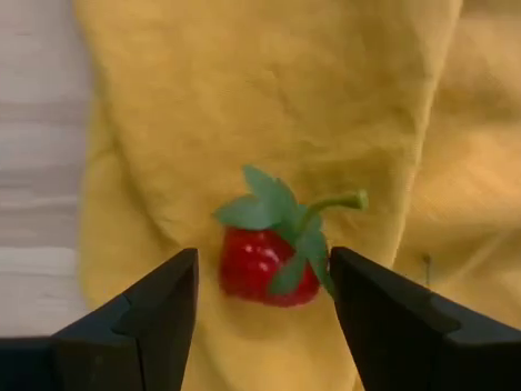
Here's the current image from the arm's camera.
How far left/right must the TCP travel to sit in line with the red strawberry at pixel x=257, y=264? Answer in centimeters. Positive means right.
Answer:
-0.4
